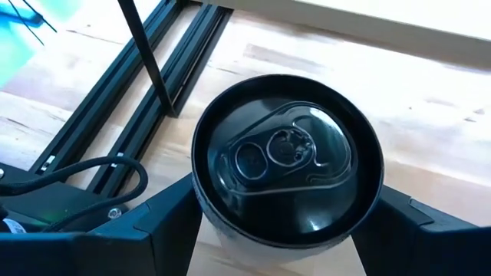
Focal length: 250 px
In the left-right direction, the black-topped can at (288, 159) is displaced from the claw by 0.3 cm to the right.
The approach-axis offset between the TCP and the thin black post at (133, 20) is 7.2 cm.
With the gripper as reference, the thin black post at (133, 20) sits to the left.
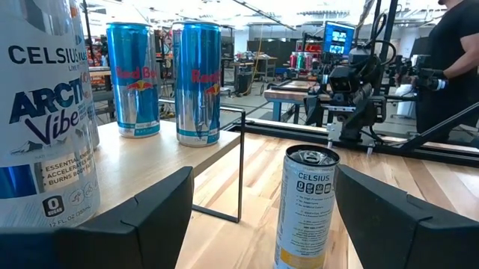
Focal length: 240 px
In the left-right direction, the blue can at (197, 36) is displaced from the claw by 5.6 cm to the left.
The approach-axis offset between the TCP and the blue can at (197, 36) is 17.2 cm.
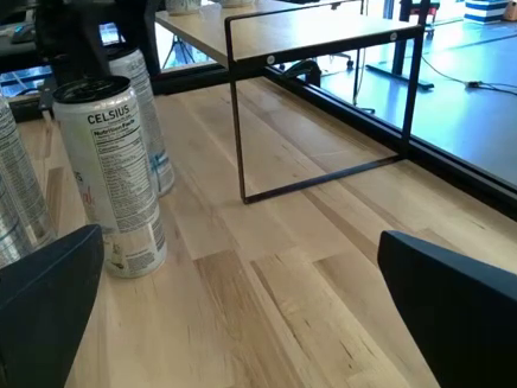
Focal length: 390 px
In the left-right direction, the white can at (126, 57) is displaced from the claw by 8.7 cm to the left.
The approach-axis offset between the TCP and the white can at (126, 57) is 25.2 cm.
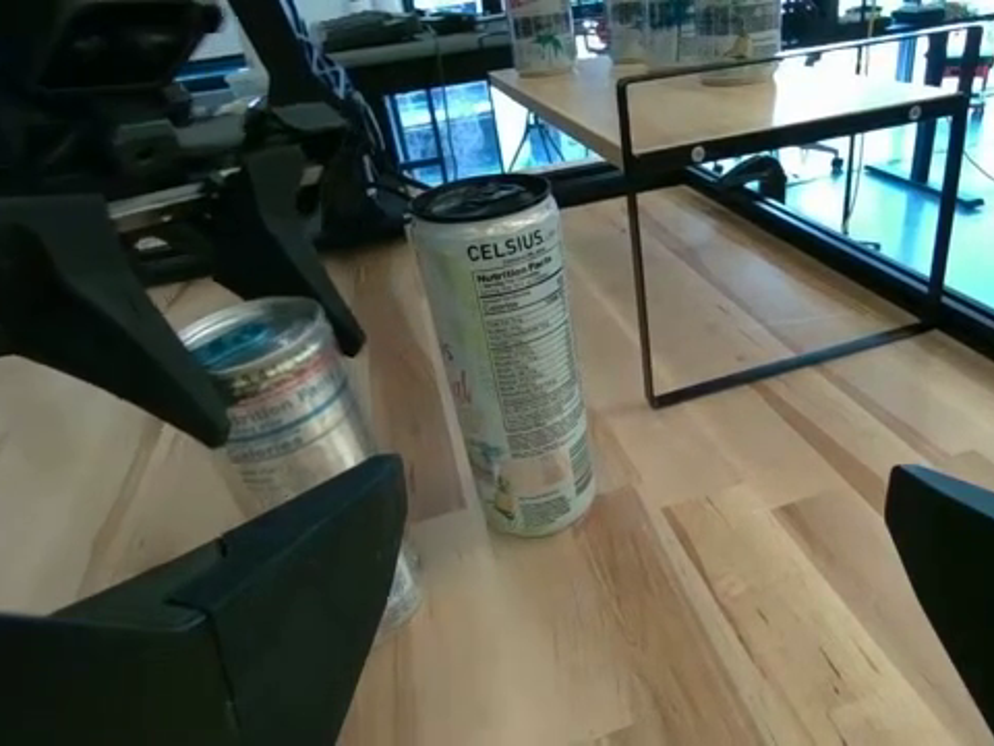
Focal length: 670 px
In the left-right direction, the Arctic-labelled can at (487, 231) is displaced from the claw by 5.0 cm to the left.
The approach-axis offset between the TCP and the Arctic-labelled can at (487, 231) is 14.4 cm.
